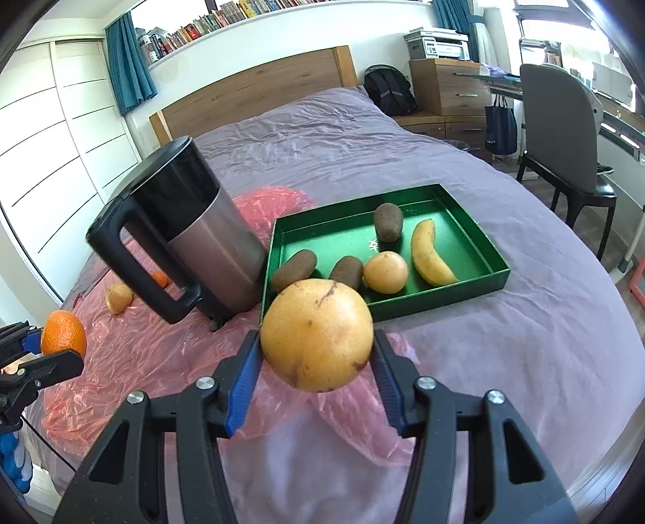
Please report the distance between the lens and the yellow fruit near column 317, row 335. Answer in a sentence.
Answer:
The camera sees the yellow fruit near column 317, row 335 at a depth of 9.5 cm.
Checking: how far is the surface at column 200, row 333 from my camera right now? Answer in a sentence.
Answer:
The z-distance from the camera to the surface at column 200, row 333 is 31.7 cm.
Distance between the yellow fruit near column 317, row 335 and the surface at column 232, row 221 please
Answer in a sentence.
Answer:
A string stretched from the yellow fruit near column 317, row 335 to the surface at column 232, row 221 would measure 23.7 cm.
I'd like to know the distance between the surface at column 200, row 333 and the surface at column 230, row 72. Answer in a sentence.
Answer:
From the surface at column 200, row 333 to the surface at column 230, row 72 it is 182.4 cm.
